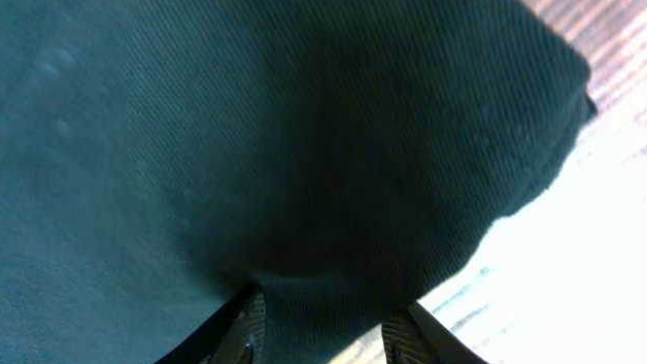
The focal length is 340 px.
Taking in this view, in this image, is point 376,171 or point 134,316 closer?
point 376,171

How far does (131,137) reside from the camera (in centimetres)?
8.3

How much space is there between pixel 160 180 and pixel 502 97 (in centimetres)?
8.3

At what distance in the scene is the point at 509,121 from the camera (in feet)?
0.229

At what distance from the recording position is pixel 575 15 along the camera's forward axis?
6.7cm

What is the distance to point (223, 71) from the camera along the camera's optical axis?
7.4 centimetres

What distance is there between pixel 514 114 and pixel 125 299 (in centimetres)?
11.7

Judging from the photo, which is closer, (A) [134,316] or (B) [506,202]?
(B) [506,202]

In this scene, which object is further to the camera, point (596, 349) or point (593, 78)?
point (596, 349)

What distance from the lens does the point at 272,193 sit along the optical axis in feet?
0.280

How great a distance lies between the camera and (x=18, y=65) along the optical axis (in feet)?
0.257

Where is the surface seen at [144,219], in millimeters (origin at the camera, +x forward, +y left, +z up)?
(91, 49, -10)

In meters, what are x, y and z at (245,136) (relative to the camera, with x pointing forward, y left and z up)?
(0.080, 0.019, 0.011)

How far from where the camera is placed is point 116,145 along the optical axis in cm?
8.4

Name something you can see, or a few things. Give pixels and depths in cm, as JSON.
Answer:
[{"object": "black cloth", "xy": [252, 131], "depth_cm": 8.0}]

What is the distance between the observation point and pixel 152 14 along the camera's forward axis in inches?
2.77

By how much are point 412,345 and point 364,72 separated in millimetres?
58
